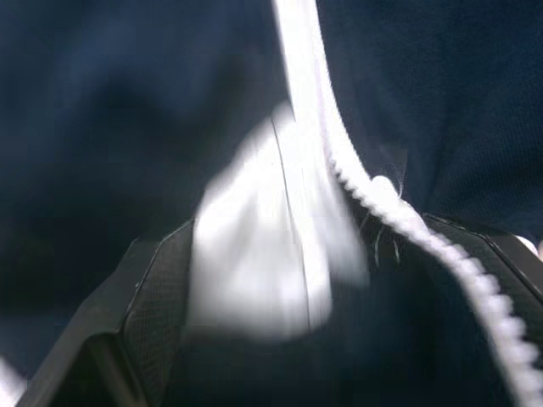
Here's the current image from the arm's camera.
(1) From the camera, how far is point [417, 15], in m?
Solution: 0.093
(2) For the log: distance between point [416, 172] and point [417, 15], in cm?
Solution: 4.4
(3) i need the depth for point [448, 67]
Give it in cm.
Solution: 9.5
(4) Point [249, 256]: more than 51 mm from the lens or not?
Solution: yes
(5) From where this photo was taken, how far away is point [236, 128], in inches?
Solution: 4.1
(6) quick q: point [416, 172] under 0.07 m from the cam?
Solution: no
